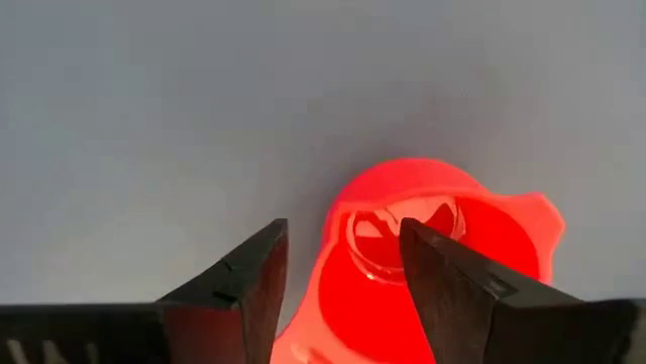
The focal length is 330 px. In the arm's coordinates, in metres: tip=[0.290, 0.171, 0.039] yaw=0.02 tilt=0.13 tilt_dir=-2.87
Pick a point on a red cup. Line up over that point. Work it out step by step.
Red cup: pixel (506, 233)
Going straight down, the gripper lands at: (354, 194)
Error right in the image ~ 0.053 m
Error up in the image ~ -0.001 m
Image right, in the arm's axes = (cos(yaw), sin(yaw)) = (cos(0.02), sin(0.02)) = (1.000, 0.020)
Image up, in the arm's axes = (-sin(yaw), cos(yaw)) = (-0.020, 1.000)
Move = error right * image right + error up * image up = 0.053 * (1.000, 0.020) + (-0.001) * (-0.020, 1.000) = (0.053, 0.000) m
Target = tip + move = (0.290, 0.171) + (0.053, 0.000) = (0.343, 0.171) m
Length of the move = sqrt(0.053**2 + 0.000**2) = 0.053 m
Lined up to begin with (within 0.02 m)? 0.053 >= 0.02, so no
